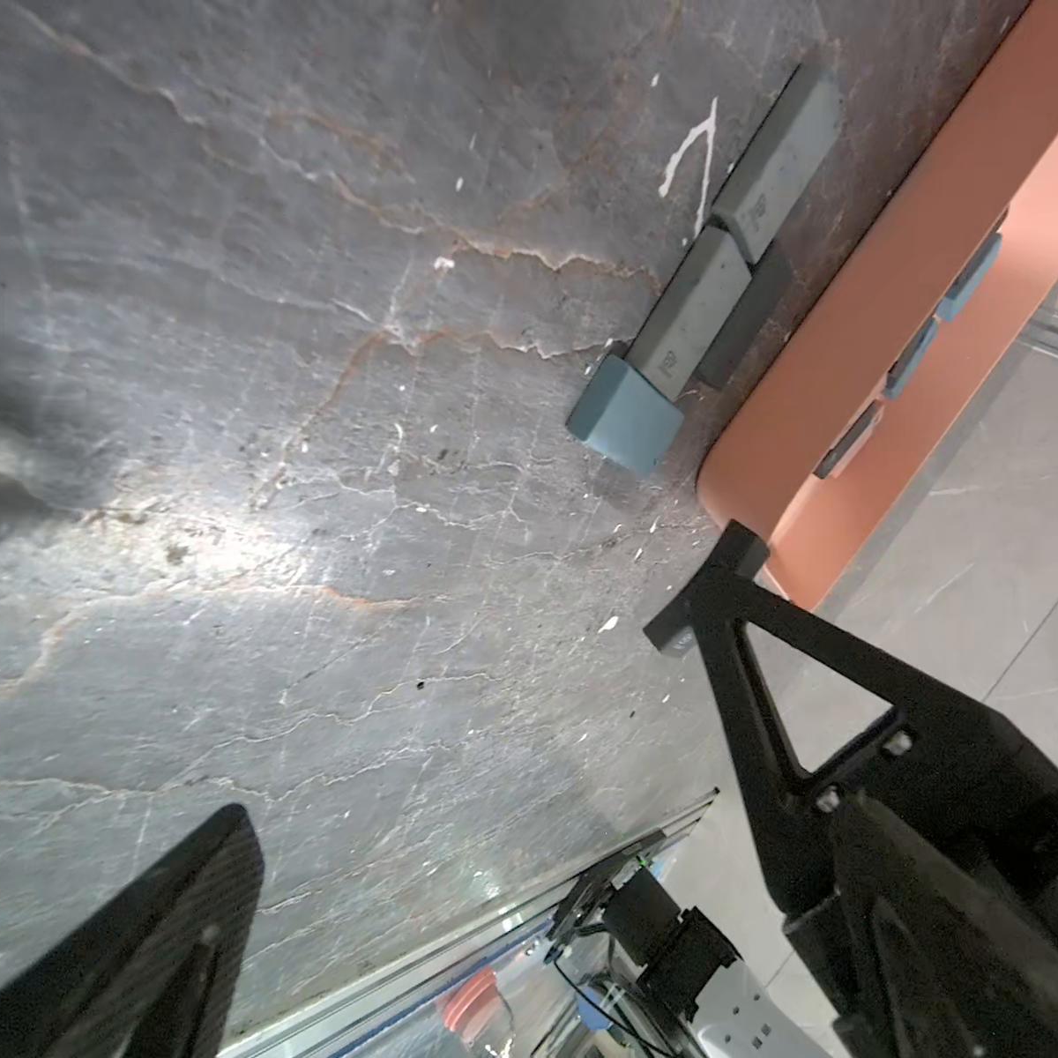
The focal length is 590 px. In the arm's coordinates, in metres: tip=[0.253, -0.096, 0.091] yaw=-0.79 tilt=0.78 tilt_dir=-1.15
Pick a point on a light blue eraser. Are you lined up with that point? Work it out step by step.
Light blue eraser: pixel (624, 428)
Where the gripper would land if lowered straight down: (319, 560)
Gap right in the picture ≈ 0.094 m
Gap up in the picture ≈ -0.002 m
Picture right, in the arm's axes = (cos(yaw), sin(yaw)) = (cos(-0.79), sin(-0.79)) = (0.704, -0.710)
Picture up, in the arm's axes = (-sin(yaw), cos(yaw)) = (0.710, 0.704)
Move = gap right · picture right + gap up · picture up = 0.094 · (0.704, -0.710) + (-0.002) · (0.710, 0.704) = (0.065, -0.068) m
Target = tip + move = (0.253, -0.096) + (0.065, -0.068) = (0.318, -0.164) m
Distance to move = √(0.065² + (-0.068)²) = 0.094 m
Lined up (within 0.02 m)? 0.094 ≥ 0.02, so no
